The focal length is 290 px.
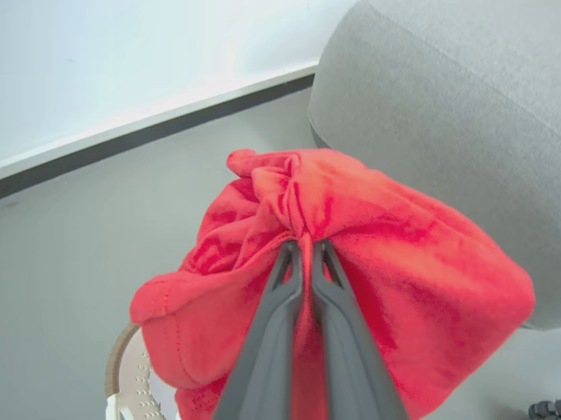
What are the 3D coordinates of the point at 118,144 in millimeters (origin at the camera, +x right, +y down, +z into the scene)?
(-323, -131, 591)

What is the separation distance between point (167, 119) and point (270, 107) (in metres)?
0.262

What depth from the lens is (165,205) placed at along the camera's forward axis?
1.809 ft

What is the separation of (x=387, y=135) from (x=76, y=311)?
0.534 m

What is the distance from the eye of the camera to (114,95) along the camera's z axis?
1.727 ft

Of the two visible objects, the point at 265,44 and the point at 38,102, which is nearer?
the point at 38,102

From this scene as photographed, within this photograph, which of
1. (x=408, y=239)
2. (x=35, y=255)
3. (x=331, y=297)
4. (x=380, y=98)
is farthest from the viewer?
(x=35, y=255)

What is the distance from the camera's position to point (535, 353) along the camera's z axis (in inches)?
18.01

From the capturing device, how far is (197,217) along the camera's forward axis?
543 millimetres

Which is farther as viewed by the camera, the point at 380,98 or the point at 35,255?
the point at 35,255

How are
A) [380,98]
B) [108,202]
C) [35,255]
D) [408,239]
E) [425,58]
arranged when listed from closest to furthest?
[408,239] < [425,58] < [380,98] < [35,255] < [108,202]

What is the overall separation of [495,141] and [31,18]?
612 mm

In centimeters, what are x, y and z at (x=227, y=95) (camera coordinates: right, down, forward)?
(-11.9, -26.0, 66.2)

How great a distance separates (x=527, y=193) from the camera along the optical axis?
0.305 meters

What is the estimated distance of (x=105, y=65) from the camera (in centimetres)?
48.2

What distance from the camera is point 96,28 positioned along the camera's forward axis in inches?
17.28

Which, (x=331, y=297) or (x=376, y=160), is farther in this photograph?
(x=376, y=160)

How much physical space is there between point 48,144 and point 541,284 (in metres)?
0.788

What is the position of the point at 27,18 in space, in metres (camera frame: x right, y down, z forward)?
(-0.333, -0.252, 0.382)

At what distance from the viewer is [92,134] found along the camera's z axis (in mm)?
542

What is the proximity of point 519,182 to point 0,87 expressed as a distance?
2.306 ft

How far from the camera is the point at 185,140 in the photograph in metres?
0.651

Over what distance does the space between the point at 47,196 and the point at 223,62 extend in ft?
1.394
